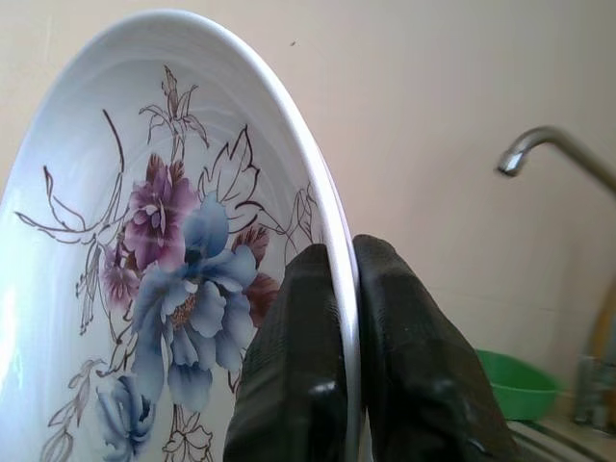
Input: how much farther is the point at 220,176 compared to the point at 397,277
Give it in cm.
Output: About 6.6 centimetres.
Input: How far is the point at 101,42 from me, looking through this camera, in cm?
Output: About 13.6 centimetres.
Input: If you measured straight from the point at 220,176 to the point at 79,164 with a ruler, what would you get, in cm?
Output: About 8.1 centimetres.
Input: Say the depth of the point at 3,219. Give it in cm.
Output: About 17.7 centimetres.
Input: checking depth order, the point at 79,164 or the point at 196,301 nearer the camera?
Output: The point at 196,301.
Input: Distance of the point at 250,373 from the lens, in cm?
Output: About 6.0 centimetres.
Input: Q: distance between the point at 196,301 and the point at 101,42, in cm?
Output: About 9.7 centimetres.
